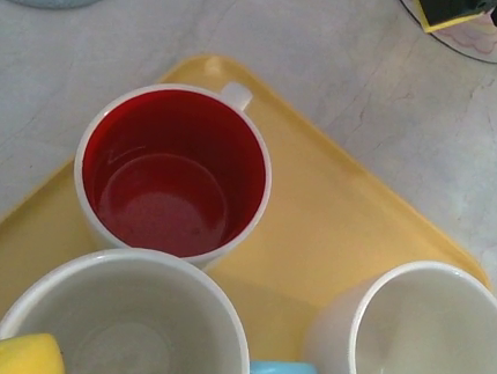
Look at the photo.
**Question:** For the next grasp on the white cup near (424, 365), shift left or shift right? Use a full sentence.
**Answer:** For alignment with the white cup near (424, 365), the direction of travel is right.

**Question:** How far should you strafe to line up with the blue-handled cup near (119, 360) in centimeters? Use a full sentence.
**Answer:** The side offset from the fingertips to the blue-handled cup near (119, 360) works out to 9 cm left.

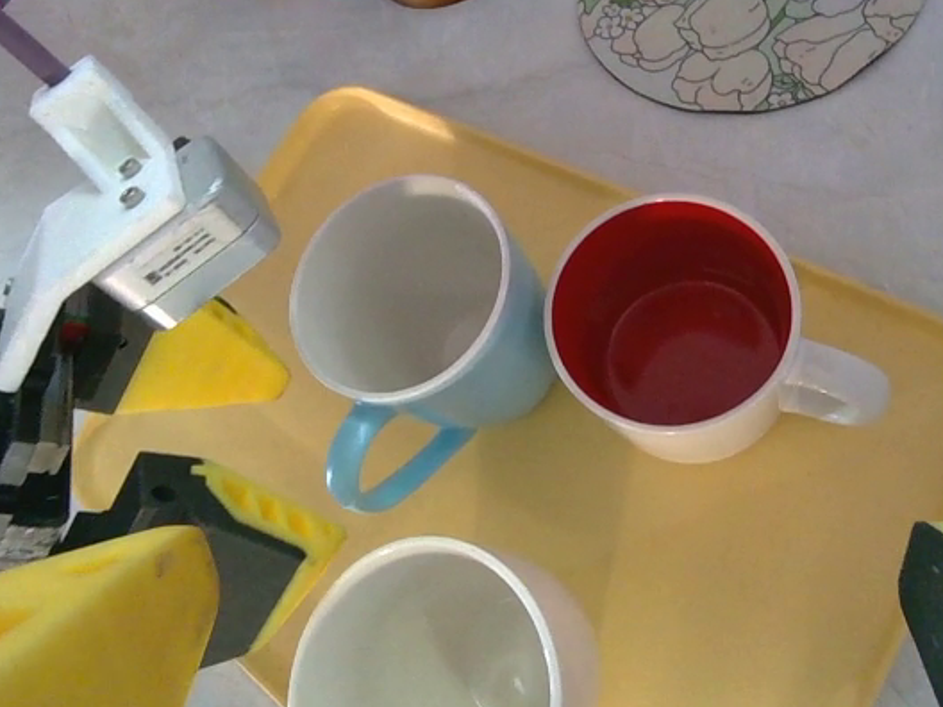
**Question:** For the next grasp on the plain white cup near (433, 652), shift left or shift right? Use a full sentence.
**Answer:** For alignment with the plain white cup near (433, 652), the direction of travel is left.

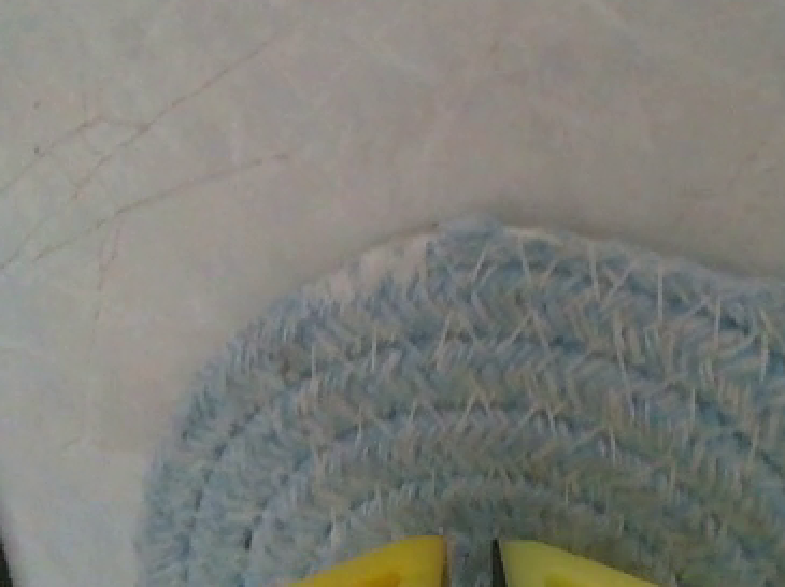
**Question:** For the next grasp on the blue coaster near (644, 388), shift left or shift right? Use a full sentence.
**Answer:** For alignment with the blue coaster near (644, 388), the direction of travel is right.

